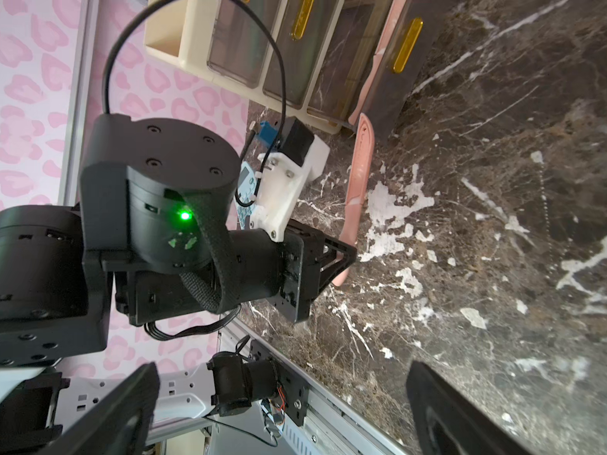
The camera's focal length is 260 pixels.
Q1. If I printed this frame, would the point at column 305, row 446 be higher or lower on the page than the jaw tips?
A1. lower

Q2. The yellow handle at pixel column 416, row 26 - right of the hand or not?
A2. yes

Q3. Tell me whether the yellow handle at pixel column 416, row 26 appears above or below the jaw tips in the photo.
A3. above

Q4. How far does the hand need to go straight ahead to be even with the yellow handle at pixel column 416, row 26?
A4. around 0.276 m

